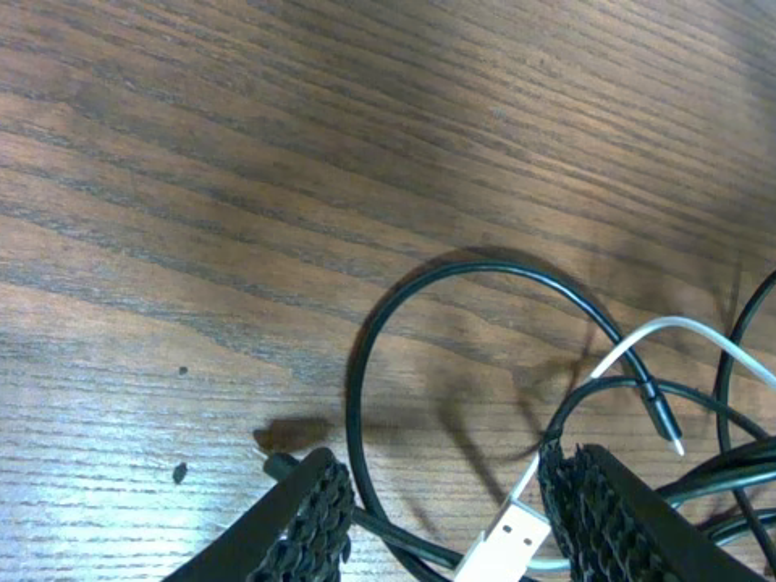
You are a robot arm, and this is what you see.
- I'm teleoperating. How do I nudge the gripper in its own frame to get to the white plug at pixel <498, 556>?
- 0.4 in to the right, then 1.8 in down, then 0.7 in forward
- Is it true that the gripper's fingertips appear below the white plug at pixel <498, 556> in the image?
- no
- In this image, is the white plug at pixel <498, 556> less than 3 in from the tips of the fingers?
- yes
